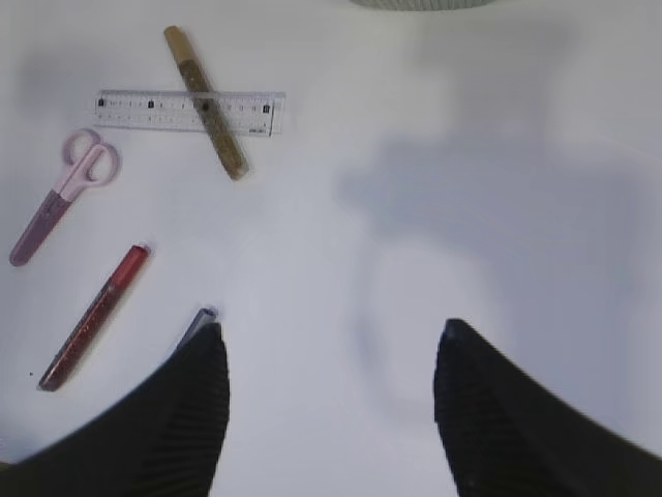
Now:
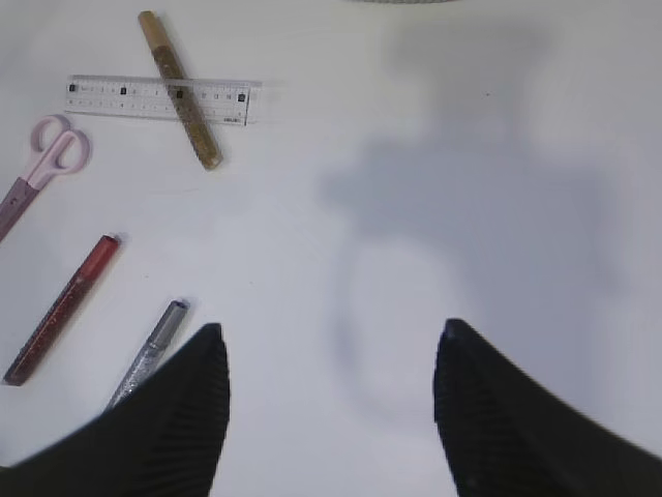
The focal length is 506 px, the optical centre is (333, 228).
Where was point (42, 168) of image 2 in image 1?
[74, 180]
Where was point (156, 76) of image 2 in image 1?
[183, 89]
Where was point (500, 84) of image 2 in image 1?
[522, 90]
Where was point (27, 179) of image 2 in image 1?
[59, 192]
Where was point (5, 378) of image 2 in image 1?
[40, 384]
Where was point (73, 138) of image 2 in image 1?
[103, 151]
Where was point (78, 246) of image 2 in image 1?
[108, 256]
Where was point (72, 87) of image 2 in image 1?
[101, 102]
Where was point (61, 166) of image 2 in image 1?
[92, 178]
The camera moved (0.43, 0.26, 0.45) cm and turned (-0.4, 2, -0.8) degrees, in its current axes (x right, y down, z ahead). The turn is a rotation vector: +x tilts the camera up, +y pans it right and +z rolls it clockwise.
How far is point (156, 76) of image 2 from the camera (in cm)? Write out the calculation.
In image 1: (183, 89)
Lens distortion: small
Without the rotation = (183, 89) rotated by (0.4, -2, 0.8) degrees = (165, 81)
Shift in x = 165 - 156 = 9 px, too small to triangulate
Depth ≈ 38.0 cm
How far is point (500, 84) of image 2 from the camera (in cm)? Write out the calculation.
In image 1: (522, 90)
Lens distortion: small
Without the rotation = (522, 90) rotated by (0.4, -2, 0.8) degrees = (504, 90)
Shift in y = 90 - 84 = 6 px, too small to triangulate
Depth ≈ 32.4 cm
